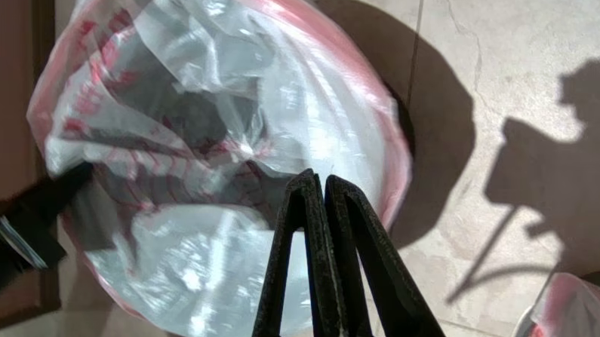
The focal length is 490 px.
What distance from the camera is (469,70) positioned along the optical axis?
505 mm

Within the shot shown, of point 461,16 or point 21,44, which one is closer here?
point 461,16

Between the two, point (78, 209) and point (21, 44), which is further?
point (21, 44)

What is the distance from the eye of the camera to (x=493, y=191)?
50.4cm

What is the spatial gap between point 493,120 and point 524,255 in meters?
0.14

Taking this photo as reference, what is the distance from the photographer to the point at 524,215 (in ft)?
1.61

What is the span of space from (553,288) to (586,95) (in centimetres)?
18.2

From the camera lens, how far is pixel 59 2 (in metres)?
0.81

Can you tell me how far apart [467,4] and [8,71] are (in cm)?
68.5

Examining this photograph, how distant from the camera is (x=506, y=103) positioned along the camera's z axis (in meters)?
0.49

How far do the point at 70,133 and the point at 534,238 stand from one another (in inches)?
17.29

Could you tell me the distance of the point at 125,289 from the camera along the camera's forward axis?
368 mm

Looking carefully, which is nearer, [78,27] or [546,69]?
[78,27]

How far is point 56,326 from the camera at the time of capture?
89.6 centimetres

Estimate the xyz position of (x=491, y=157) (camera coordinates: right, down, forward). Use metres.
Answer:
(0.196, -0.010, 0.502)

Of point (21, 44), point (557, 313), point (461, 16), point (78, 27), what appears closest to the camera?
point (78, 27)

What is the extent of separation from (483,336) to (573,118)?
0.24 metres

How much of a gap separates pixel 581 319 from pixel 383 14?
360mm

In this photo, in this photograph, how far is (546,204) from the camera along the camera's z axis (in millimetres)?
481

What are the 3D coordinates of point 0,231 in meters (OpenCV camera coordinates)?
(-0.207, 0.044, 0.326)

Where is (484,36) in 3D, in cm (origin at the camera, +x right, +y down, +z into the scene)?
(18.3, -13.0, 49.5)

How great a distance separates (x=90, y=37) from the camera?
346mm

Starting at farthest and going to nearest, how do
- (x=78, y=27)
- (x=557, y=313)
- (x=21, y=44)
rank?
(x=21, y=44), (x=557, y=313), (x=78, y=27)
